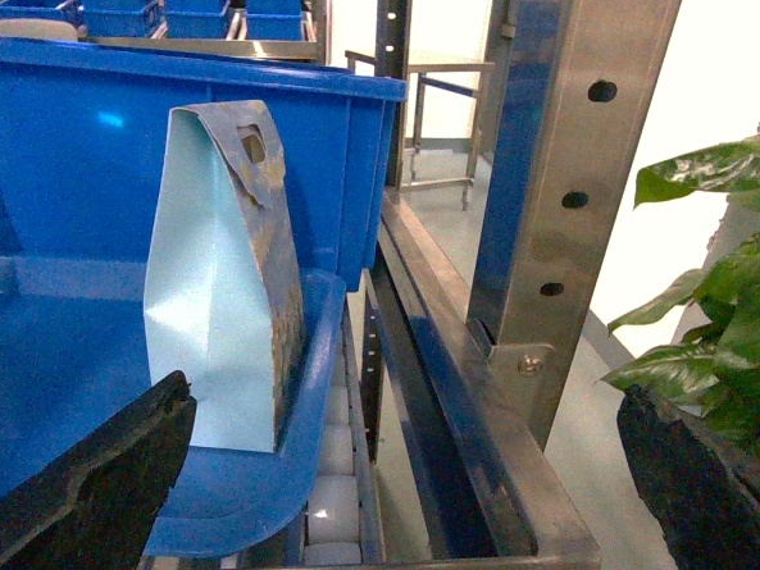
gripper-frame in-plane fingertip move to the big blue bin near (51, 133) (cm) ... 24 to the left, then 3 down
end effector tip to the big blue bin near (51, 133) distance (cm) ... 38
